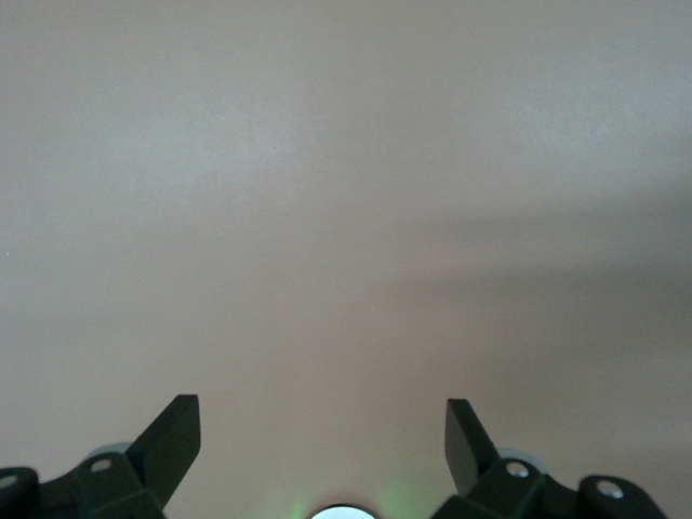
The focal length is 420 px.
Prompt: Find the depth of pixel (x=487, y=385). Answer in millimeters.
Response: 647 mm, roughly.

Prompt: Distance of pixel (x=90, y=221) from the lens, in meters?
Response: Maybe 0.604 m.

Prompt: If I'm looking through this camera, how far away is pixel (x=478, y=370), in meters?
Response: Roughly 0.643 m from the viewpoint.

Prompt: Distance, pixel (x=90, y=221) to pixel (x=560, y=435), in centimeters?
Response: I get 79.0 cm.

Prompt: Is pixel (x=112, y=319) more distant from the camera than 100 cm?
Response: nope

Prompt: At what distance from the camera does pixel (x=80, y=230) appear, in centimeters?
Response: Looks like 60.7 cm.

